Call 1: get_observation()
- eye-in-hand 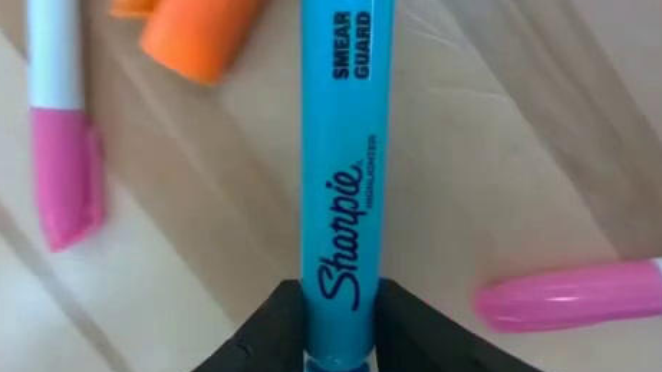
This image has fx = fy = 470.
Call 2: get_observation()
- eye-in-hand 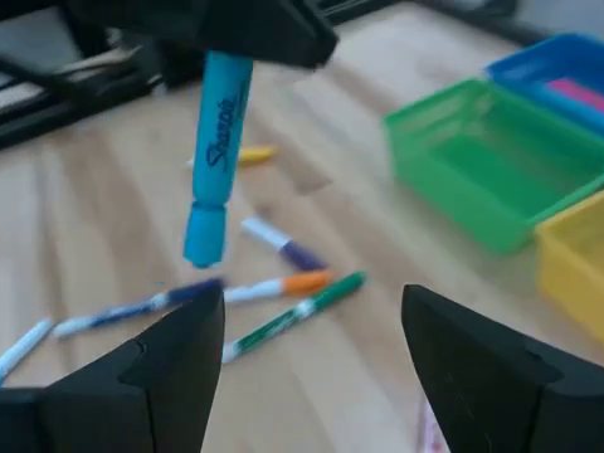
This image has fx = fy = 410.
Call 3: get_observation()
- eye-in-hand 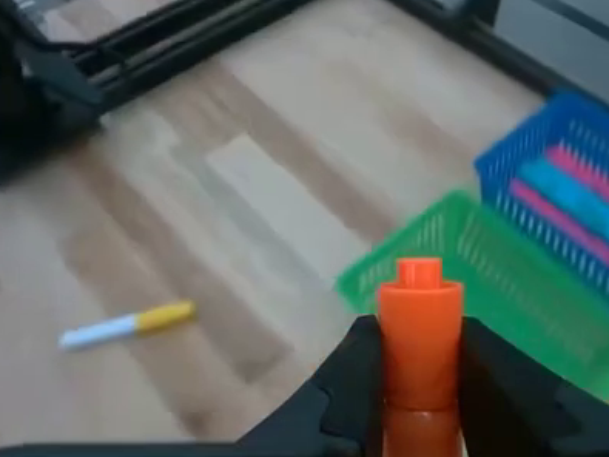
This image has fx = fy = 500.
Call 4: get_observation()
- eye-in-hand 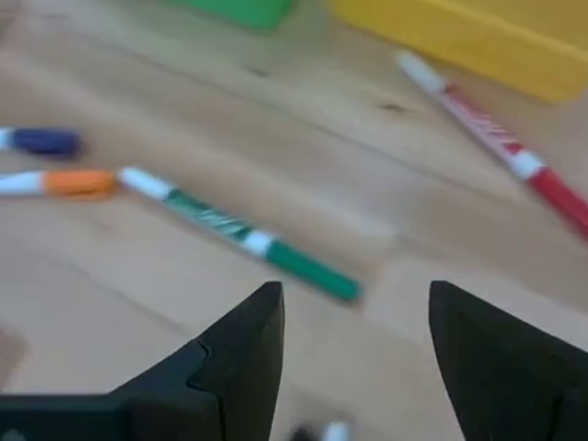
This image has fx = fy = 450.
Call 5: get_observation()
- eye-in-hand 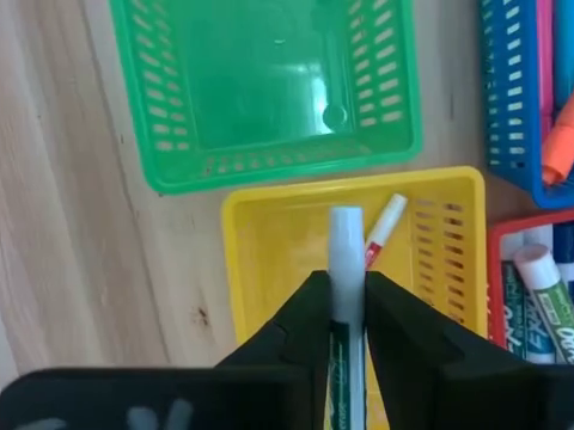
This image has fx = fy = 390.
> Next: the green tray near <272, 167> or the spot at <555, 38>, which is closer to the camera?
The green tray near <272, 167>.
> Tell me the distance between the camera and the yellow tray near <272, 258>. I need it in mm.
It's about 219 mm away.
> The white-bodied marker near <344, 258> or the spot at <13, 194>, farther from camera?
Looks like the spot at <13, 194>.
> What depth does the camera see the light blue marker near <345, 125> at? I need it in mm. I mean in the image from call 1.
Maybe 89 mm.
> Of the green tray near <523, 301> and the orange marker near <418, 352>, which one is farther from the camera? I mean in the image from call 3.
It would be the green tray.
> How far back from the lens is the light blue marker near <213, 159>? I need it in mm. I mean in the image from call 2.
Close to 156 mm.
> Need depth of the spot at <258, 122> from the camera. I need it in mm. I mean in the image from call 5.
That's 208 mm.
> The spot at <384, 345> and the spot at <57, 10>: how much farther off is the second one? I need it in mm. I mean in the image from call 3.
478 mm more distance.
